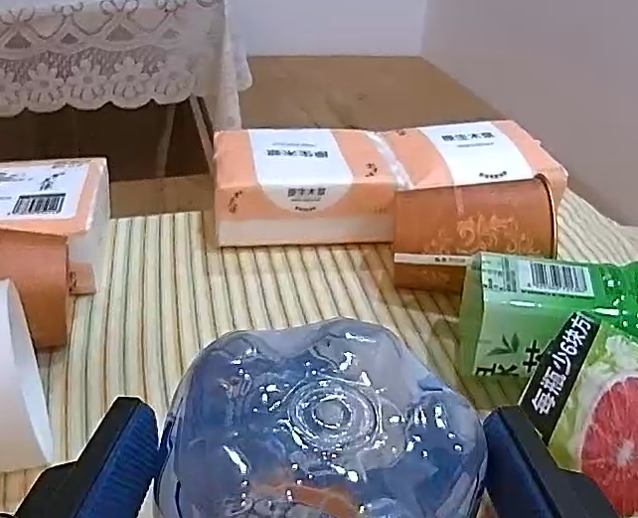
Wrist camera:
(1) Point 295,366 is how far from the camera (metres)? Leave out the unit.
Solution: 0.113
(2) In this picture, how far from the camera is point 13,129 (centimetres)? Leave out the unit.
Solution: 114.4
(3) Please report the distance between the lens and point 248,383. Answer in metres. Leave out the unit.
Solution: 0.109
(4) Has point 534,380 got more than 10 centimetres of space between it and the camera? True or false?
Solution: True
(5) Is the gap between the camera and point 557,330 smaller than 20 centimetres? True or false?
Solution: False
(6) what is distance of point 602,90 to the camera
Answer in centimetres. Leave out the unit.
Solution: 111.5
